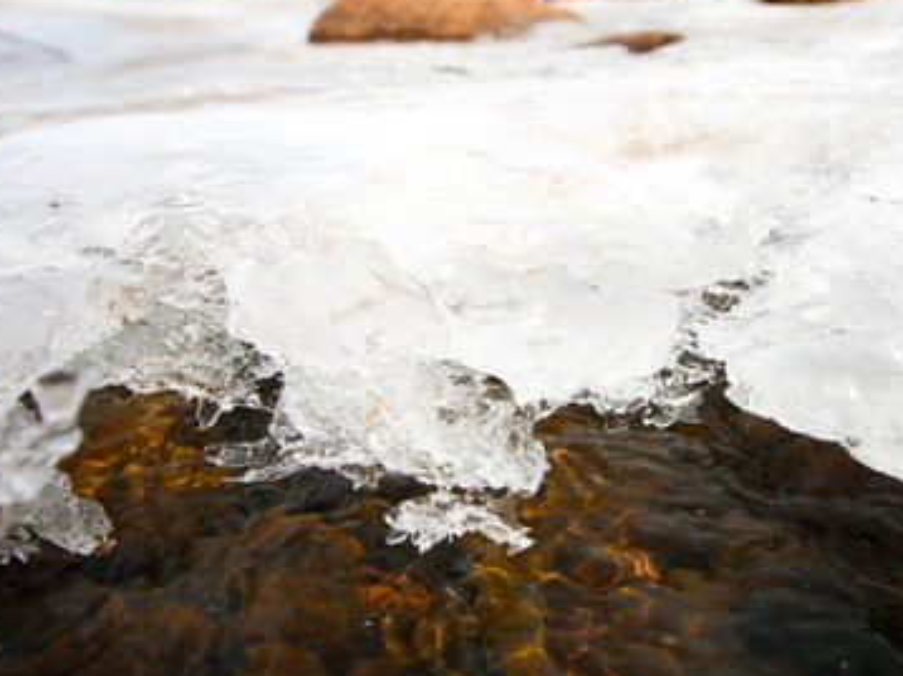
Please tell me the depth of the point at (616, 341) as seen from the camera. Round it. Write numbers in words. fifty-seven centimetres
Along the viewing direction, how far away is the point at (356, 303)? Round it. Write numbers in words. fifty-six centimetres
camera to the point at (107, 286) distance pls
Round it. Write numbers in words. fifty-six centimetres
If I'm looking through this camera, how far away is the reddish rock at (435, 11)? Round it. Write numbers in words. one hundred forty-seven centimetres
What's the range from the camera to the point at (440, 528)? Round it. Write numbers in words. fifty-four centimetres
